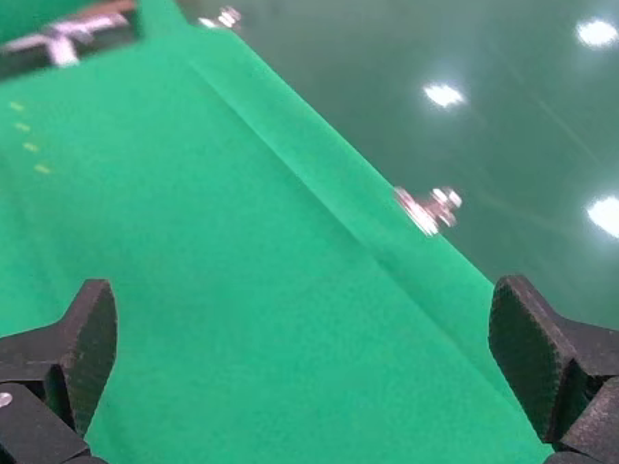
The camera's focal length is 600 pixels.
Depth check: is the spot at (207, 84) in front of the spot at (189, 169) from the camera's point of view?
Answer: nope
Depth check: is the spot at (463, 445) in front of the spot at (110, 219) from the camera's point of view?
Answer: yep
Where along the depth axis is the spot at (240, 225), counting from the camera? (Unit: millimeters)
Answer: That's 687 millimetres.
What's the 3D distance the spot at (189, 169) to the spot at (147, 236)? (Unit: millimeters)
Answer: Best guess: 119 millimetres.
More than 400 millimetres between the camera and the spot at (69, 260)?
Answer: yep
